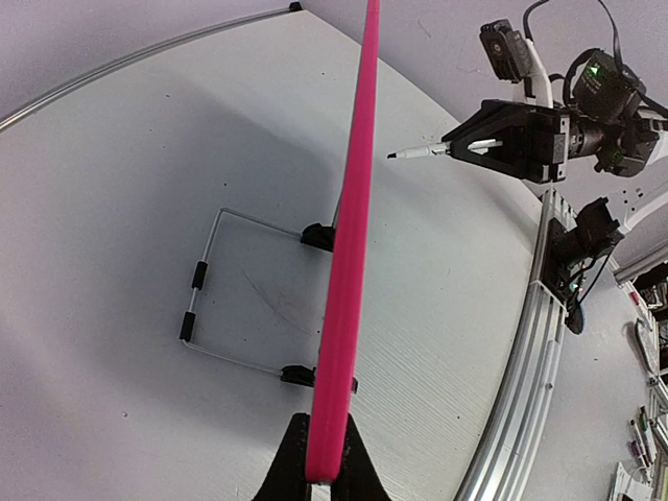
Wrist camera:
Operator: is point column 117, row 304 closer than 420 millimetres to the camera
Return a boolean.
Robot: true
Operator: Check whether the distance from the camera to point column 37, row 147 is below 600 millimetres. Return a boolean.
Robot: true
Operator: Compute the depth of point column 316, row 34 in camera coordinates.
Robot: 666 millimetres
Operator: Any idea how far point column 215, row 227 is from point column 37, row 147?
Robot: 259 millimetres
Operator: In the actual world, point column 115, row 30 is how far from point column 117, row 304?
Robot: 418 millimetres
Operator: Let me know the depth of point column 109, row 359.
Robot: 267 millimetres
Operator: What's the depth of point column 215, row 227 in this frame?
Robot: 371 millimetres
